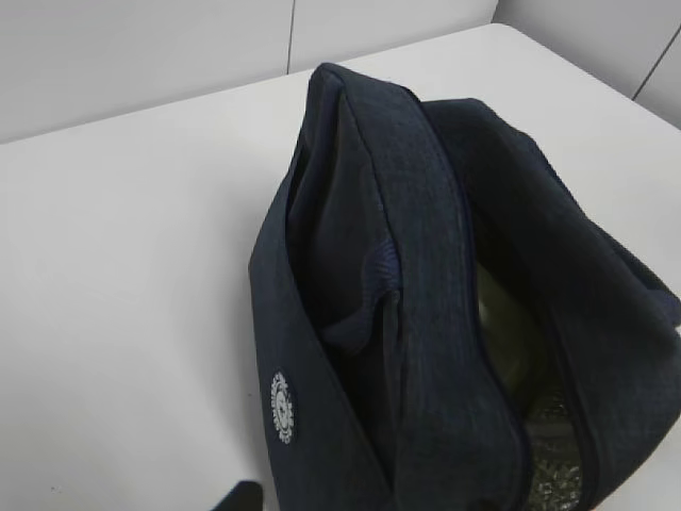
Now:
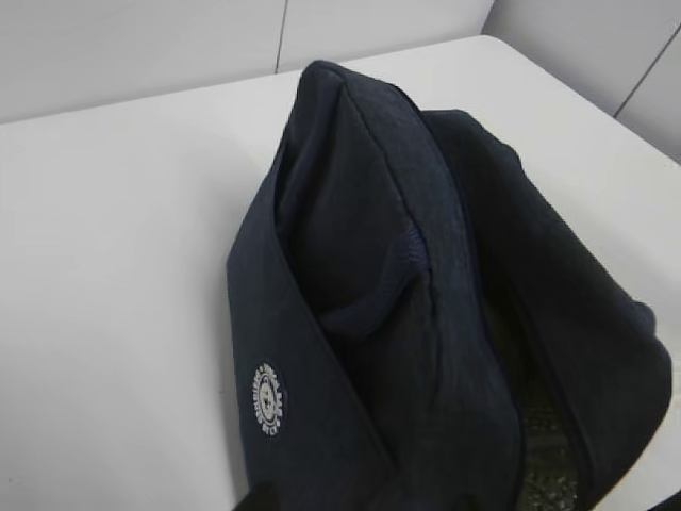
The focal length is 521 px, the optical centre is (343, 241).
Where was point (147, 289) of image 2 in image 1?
[170, 294]
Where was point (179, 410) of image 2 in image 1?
[207, 413]
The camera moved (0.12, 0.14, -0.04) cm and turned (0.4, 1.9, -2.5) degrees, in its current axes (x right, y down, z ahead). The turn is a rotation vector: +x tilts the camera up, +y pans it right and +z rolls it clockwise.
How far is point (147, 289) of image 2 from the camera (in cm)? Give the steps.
Match in image 1: (170, 294)
Lens distortion: small
Without the rotation = (170, 294) rotated by (-0.4, -1.9, 2.5) degrees = (148, 290)
Parallax in x = 148 - 147 = 1 px, too small to triangulate
Depth by eye ≈ 37.9 cm
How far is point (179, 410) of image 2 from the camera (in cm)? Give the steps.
Match in image 1: (207, 413)
Lens distortion: small
Without the rotation = (207, 413) rotated by (-0.4, -1.9, 2.5) degrees = (180, 412)
Parallax in y = 412 - 410 = 2 px, too small to triangulate
Depth by eye ≈ 33.5 cm
